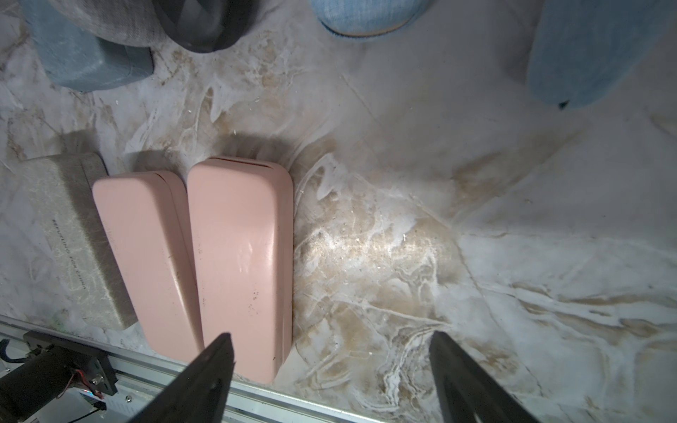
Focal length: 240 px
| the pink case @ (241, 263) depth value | 0.159 m. |
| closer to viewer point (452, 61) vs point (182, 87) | Point (452, 61). |
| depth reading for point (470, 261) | 0.143 m. |
